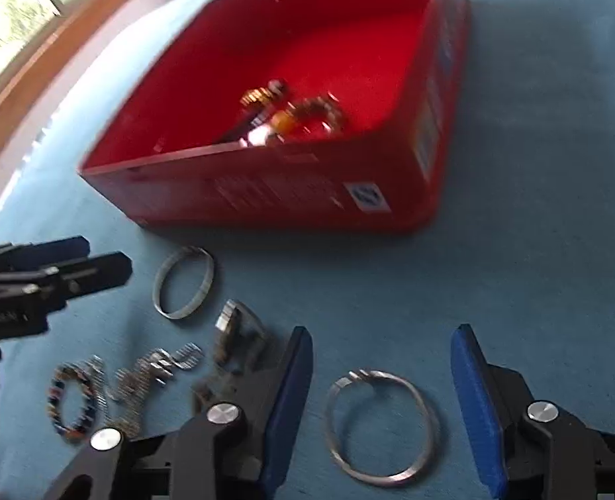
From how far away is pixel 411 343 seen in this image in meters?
0.162

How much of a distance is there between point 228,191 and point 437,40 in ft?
0.419

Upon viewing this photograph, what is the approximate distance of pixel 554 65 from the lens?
192mm

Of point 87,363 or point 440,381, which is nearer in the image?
point 440,381

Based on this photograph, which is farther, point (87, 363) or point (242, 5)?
point (242, 5)

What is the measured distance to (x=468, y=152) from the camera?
7.58 inches

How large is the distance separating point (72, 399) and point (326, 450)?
216 mm

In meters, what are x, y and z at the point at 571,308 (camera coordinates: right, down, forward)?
(0.102, 0.024, 0.133)

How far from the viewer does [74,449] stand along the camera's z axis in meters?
0.233

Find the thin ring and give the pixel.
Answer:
(382, 428)

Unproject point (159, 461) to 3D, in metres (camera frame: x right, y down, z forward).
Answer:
(-0.033, 0.044, 0.074)

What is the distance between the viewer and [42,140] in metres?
0.704

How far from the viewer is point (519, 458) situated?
2.49 inches

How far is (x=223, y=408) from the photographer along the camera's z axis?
81 mm

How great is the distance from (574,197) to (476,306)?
0.069 meters

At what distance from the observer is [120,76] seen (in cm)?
59.7

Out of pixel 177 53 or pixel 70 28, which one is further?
pixel 70 28

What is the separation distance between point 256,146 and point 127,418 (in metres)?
0.181
